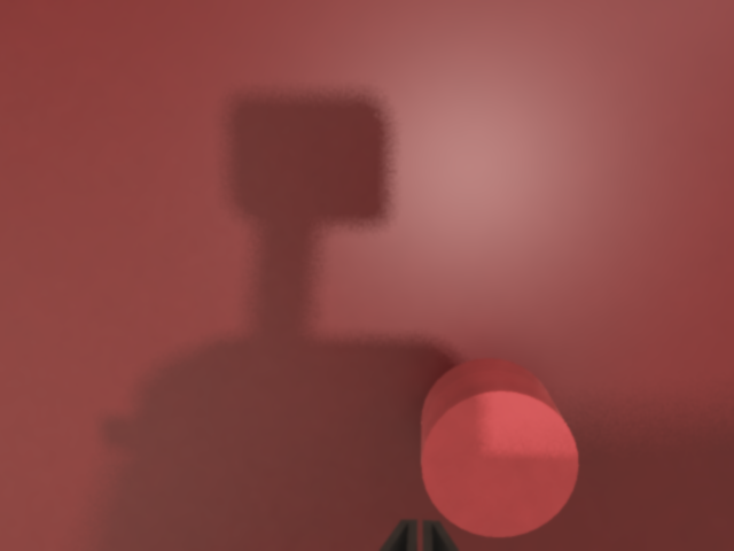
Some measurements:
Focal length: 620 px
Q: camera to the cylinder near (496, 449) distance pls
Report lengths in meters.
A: About 0.201 meters.
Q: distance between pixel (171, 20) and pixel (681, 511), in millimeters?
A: About 267 millimeters.
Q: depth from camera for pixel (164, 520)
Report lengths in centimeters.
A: About 25.6 centimeters.
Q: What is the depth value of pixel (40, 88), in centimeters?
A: About 23.0 centimeters.
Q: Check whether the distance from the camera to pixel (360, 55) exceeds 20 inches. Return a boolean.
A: False
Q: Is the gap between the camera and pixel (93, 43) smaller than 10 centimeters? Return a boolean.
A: False
